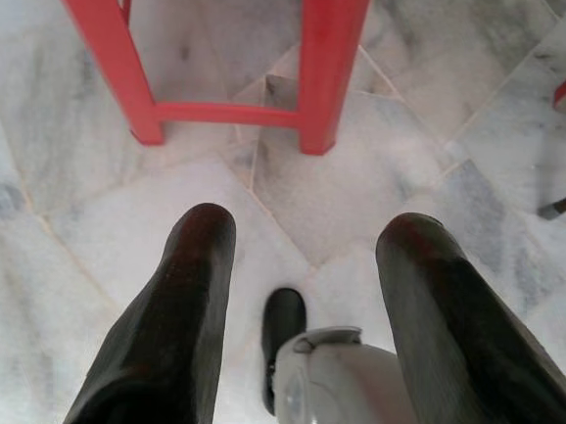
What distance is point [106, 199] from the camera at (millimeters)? That's 669 mm.
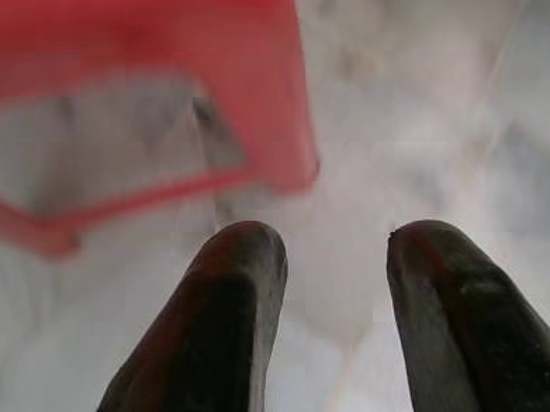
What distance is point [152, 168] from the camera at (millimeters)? That's 671 mm.
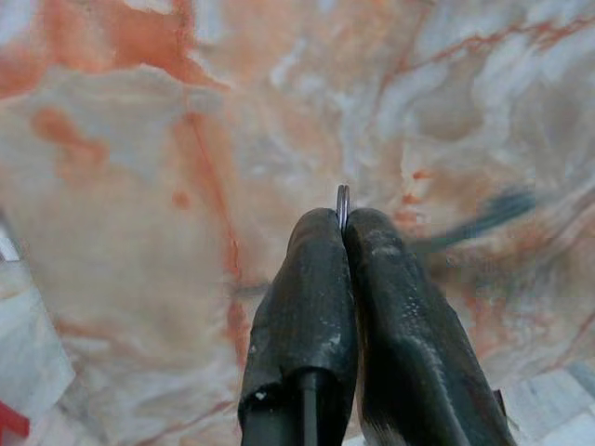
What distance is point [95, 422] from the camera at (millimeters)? That's 322 mm.
